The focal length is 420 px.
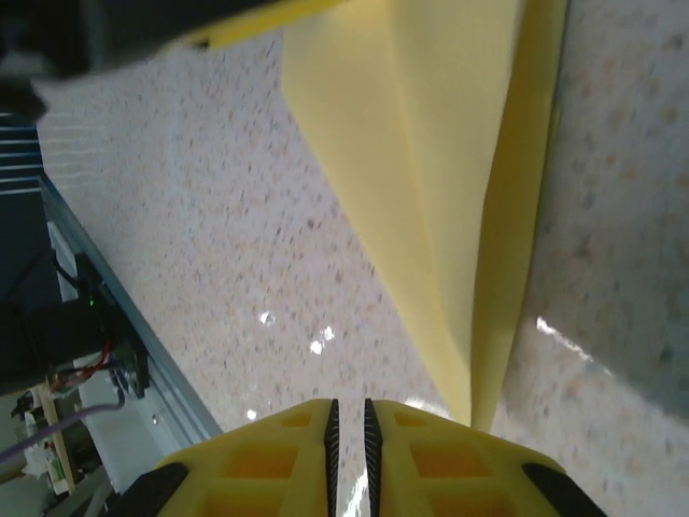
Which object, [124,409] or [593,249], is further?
[124,409]

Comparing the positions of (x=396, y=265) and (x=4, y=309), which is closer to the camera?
(x=396, y=265)

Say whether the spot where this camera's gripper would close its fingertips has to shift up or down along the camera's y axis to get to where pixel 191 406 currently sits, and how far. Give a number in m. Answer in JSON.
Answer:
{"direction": "down", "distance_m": 0.079}

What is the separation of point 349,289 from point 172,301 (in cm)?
19.8

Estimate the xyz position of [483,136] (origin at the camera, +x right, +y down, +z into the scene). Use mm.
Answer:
(34, -31, 103)

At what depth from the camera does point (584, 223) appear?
0.303ft

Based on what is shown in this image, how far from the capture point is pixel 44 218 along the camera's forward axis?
0.663 metres

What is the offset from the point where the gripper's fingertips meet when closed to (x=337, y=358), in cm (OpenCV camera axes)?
(-0.5, 0.4, 7.9)

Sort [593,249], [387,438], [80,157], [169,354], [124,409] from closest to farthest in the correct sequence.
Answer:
[387,438] → [593,249] → [169,354] → [80,157] → [124,409]

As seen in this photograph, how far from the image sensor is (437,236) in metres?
0.121

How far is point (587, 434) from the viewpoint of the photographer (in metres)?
0.103

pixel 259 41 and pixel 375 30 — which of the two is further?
pixel 259 41

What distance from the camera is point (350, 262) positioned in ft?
0.502

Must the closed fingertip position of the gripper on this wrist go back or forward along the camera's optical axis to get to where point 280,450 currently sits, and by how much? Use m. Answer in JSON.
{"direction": "back", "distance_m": 0.024}

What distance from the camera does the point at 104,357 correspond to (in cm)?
42.3

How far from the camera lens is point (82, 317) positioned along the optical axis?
0.421 meters

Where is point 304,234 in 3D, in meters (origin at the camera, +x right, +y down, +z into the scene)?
(-0.017, -0.011, 0.170)

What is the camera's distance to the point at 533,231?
0.100m

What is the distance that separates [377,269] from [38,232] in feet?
2.389

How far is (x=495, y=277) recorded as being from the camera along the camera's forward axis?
110 millimetres

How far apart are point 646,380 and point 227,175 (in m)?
0.180

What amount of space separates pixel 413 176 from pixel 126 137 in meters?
0.259

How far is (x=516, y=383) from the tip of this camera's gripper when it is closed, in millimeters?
50

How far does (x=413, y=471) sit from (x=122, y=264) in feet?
1.295

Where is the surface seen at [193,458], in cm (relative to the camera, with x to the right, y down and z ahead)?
(-2.3, 3.0, 6.4)

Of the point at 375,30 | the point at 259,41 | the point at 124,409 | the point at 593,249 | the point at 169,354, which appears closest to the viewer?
the point at 593,249

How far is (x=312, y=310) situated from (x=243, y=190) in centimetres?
6.6
